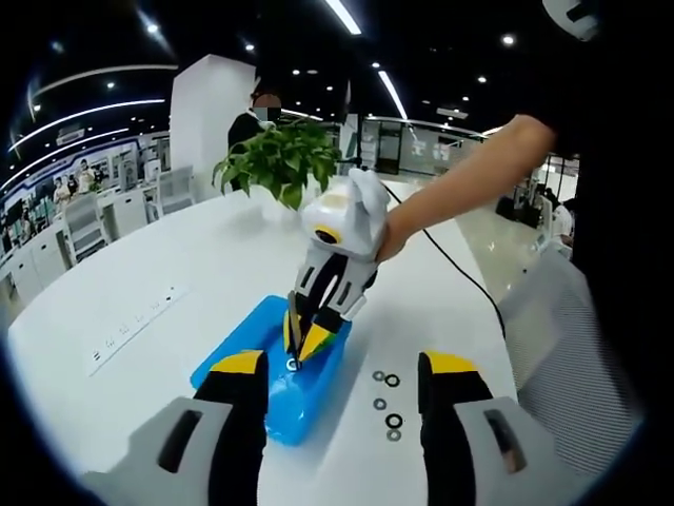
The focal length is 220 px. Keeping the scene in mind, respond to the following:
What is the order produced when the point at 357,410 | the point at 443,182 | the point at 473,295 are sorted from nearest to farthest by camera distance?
the point at 357,410 → the point at 443,182 → the point at 473,295

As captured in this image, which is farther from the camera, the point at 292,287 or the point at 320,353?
the point at 292,287

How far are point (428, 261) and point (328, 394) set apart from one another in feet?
1.306

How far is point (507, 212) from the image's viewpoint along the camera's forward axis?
3.989 meters

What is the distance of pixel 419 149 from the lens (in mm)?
5284

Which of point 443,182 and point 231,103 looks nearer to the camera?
point 443,182

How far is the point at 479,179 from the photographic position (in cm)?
22.4

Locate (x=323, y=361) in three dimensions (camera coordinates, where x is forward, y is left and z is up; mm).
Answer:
(259, 22, -136)

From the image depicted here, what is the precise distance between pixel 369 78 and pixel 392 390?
497.1cm

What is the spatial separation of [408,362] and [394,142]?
20.294 ft

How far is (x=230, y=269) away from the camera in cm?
43.9

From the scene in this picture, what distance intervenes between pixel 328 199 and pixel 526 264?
325.8cm

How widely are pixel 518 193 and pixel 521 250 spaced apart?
84.52 inches

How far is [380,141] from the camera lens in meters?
5.479

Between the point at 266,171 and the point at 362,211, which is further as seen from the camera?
the point at 266,171

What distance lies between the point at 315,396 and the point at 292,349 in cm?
6.5

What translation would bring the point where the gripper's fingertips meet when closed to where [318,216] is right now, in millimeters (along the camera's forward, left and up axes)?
(80, 24, 91)

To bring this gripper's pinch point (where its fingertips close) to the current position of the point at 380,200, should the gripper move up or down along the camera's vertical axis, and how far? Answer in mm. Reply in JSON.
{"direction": "up", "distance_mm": 104}

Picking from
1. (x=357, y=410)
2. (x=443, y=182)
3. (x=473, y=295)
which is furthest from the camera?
(x=473, y=295)

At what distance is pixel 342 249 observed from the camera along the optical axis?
225 mm

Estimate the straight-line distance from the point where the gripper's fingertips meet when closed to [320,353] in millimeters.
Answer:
173

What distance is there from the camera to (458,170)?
239 millimetres

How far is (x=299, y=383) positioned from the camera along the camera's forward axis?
8.92 inches

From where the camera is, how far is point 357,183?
0.199 m

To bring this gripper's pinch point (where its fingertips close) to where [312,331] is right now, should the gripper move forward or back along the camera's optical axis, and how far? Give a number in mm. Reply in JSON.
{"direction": "forward", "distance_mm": 104}

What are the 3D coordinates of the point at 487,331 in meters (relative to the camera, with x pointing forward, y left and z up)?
(0.301, -0.247, -0.132)

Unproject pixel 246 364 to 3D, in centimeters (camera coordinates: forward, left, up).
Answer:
(8.8, 4.4, -5.2)
